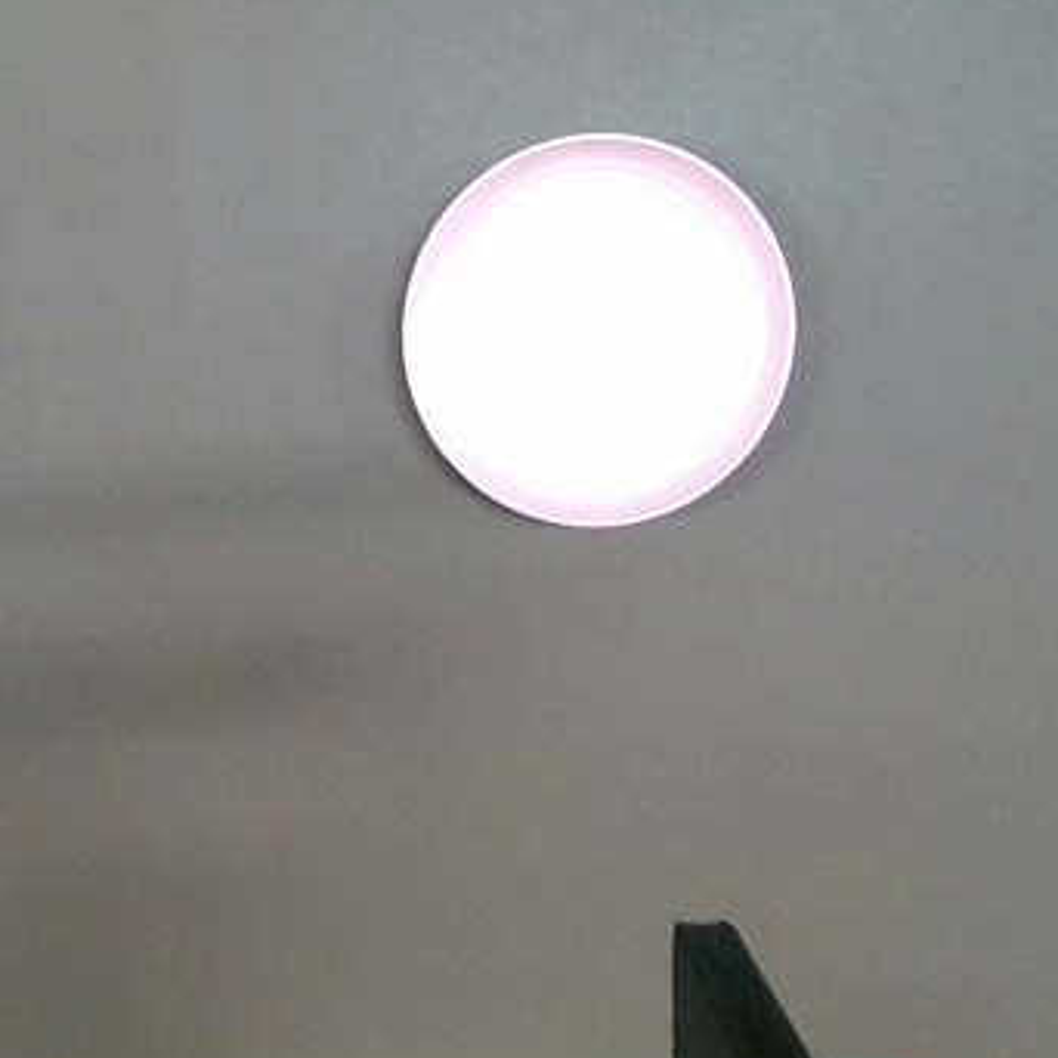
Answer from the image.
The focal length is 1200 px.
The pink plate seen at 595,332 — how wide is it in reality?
19.9 cm
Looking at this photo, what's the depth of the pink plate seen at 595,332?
61.9 cm
